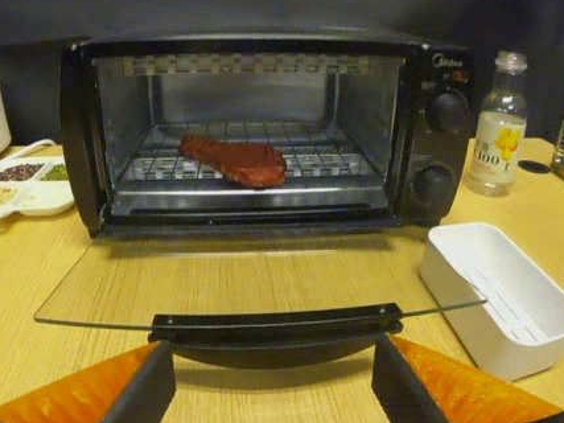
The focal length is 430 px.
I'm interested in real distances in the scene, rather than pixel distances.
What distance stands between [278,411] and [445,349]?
0.118 m

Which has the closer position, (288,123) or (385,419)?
(385,419)

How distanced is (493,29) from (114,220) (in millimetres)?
736

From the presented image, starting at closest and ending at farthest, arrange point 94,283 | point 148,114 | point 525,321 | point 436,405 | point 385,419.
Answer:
point 436,405
point 385,419
point 525,321
point 94,283
point 148,114

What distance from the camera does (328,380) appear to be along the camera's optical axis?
237 mm

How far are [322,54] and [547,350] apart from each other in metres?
0.271

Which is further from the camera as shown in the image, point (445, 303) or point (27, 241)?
point (27, 241)

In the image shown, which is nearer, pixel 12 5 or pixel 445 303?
pixel 445 303

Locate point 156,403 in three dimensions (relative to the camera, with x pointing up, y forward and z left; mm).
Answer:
(-74, 124, 41)

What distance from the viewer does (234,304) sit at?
0.299 meters

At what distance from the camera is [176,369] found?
239 mm

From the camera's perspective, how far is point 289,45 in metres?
0.276

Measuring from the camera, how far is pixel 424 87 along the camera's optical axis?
30.1 cm

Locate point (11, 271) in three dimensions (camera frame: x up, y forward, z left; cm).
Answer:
(-6.5, 30.8, 23.2)

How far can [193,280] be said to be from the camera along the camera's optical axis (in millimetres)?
321

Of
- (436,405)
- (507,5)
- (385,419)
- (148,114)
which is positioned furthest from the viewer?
(507,5)

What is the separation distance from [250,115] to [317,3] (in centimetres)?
25.3

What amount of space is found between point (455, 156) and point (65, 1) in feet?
1.983

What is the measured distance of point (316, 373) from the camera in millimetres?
243

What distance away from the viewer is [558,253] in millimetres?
348

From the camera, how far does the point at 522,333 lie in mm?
251

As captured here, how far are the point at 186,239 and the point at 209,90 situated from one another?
253 mm

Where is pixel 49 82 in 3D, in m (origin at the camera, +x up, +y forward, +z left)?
(0.226, 0.574, 0.375)
